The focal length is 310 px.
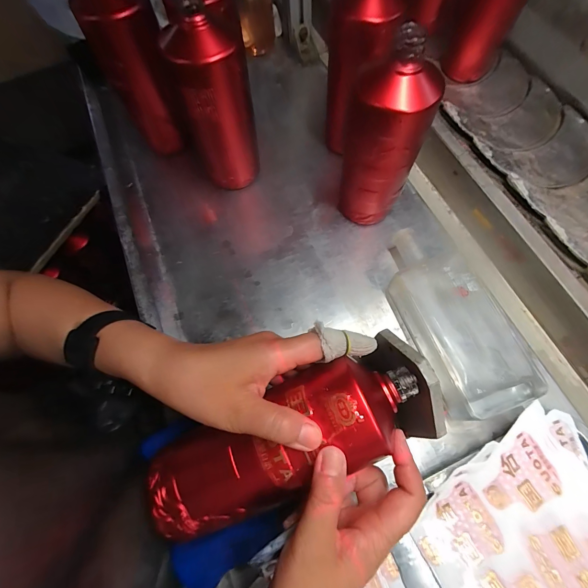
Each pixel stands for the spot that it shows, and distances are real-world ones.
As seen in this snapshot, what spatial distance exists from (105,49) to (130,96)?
67 mm

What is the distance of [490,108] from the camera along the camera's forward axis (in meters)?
0.466

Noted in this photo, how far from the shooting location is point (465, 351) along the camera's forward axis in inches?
12.29

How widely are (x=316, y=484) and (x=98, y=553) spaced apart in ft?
0.554

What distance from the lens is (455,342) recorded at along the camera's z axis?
12.48 inches

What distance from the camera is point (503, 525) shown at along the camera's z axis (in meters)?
0.287

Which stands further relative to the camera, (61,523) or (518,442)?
(518,442)

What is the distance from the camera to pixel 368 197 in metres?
0.376

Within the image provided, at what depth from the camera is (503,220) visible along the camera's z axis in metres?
0.390

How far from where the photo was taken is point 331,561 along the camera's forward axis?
17.9cm

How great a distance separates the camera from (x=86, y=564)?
21.2 centimetres

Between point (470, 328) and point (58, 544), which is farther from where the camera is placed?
point (470, 328)

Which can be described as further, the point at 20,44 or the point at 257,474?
the point at 20,44

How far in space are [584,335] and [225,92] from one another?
0.486 m

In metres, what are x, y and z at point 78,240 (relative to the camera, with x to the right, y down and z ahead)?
(-0.450, -0.113, 0.659)

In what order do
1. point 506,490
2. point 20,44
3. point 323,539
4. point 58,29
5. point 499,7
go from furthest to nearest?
1. point 20,44
2. point 58,29
3. point 499,7
4. point 506,490
5. point 323,539

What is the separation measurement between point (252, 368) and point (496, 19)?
590mm

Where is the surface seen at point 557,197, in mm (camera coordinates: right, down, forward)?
(365, -133, 409)

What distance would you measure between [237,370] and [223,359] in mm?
14

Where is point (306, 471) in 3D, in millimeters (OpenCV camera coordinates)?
(9, 122, 209)

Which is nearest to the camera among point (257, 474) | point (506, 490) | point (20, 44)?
point (257, 474)

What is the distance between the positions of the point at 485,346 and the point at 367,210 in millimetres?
214

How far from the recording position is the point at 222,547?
0.247 m
